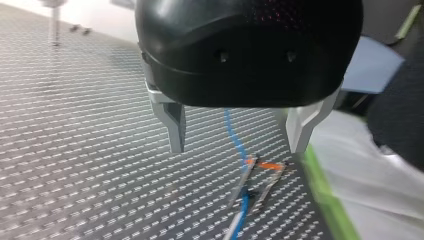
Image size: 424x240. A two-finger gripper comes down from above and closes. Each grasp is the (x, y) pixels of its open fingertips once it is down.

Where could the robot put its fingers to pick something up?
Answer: [[232, 202], [255, 218]]

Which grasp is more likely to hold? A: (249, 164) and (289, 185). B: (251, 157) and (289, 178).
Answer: B

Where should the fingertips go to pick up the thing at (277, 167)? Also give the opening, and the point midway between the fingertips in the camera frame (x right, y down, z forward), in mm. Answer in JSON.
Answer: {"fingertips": [[266, 162], [271, 179]], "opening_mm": 45, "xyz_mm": [94, 71, 531]}

